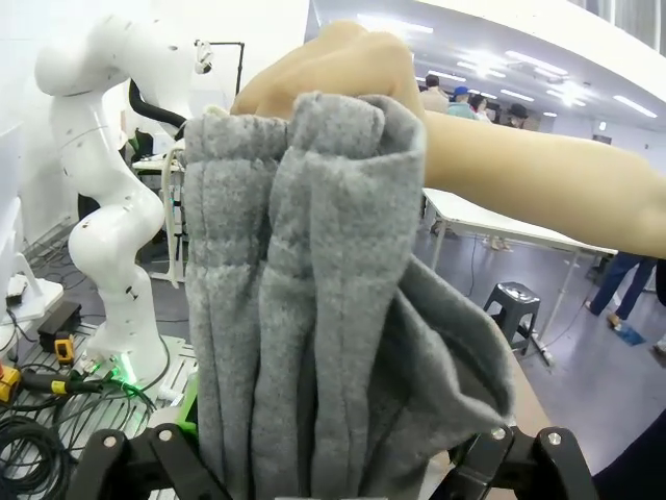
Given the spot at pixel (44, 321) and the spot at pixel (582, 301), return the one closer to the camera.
The spot at pixel (44, 321).

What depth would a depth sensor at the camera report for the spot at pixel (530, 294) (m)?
~2.2 m.

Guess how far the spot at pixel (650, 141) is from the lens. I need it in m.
~4.7 m.

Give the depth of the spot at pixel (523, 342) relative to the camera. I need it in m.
~2.2 m.

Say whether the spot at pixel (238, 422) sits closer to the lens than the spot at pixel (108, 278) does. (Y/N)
Y.

